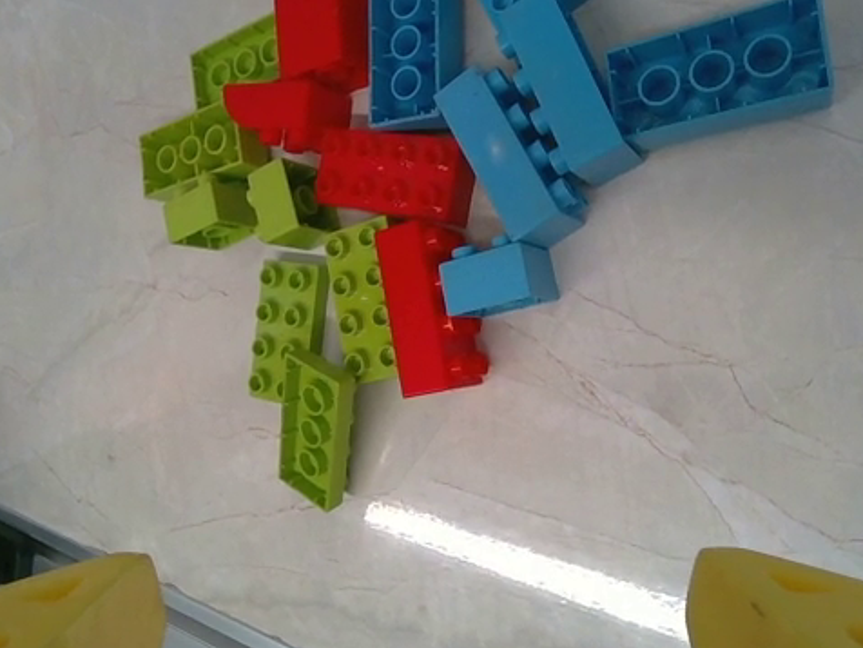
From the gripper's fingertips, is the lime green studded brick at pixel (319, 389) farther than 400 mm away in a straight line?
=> No.
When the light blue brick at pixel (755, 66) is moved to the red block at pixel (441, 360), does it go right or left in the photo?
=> Left.
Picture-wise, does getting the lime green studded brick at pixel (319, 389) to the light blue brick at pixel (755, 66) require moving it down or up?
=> Up.
